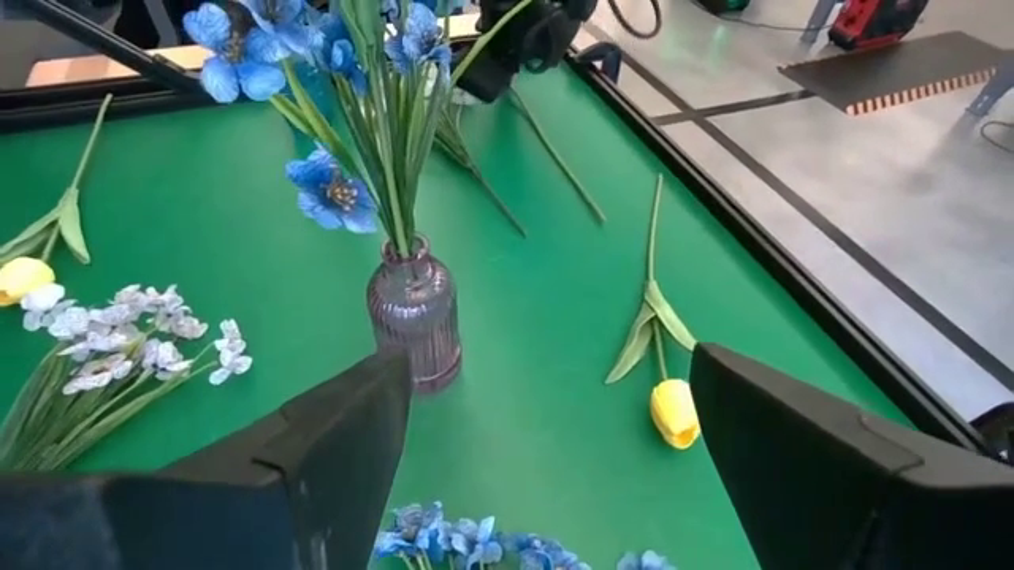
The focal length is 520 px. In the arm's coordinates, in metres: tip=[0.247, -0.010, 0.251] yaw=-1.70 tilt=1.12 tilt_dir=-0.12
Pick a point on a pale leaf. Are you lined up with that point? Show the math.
Pale leaf: pixel (636, 347)
Where the gripper would land if lowered straight down: below the image
Error right in the image ≈ 0.096 m
Error up in the image ≈ 0.192 m
Image right, in the arm's axes = (cos(yaw), sin(yaw)) = (cos(-1.70), sin(-1.70)) = (-0.129, -0.992)
Image up, in the arm's axes = (-sin(yaw), cos(yaw)) = (0.992, -0.129)
Move = error right × image right + error up × image up = 0.096 × (-0.129, -0.992) + 0.192 × (0.992, -0.129) = (0.178, -0.120) m
Goal = tip + move = (0.247, -0.010) + (0.178, -0.120) = (0.425, -0.130) m
Length of the move = √(0.178² + (-0.120)²) = 0.215 m
Lined up (within 0.02 m)? 0.215 ≥ 0.02, so no
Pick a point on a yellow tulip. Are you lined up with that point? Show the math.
Yellow tulip: pixel (674, 412)
Where the gripper would land if lowered straight down: below the image
Error right in the image ≈ 0.106 m
Error up in the image ≈ 0.121 m
Image right, in the arm's axes = (cos(yaw), sin(yaw)) = (cos(-1.70), sin(-1.70)) = (-0.129, -0.992)
Image up, in the arm's axes = (-sin(yaw), cos(yaw)) = (0.992, -0.129)
Move = error right × image right + error up × image up = 0.106 × (-0.129, -0.992) + 0.121 × (0.992, -0.129) = (0.106, -0.121) m
Goal = tip + move = (0.247, -0.010) + (0.106, -0.121) = (0.353, -0.131) m
Length of the move = √(0.106² + (-0.121)²) = 0.161 m
Lined up (within 0.02 m)? 0.161 ≥ 0.02, so no
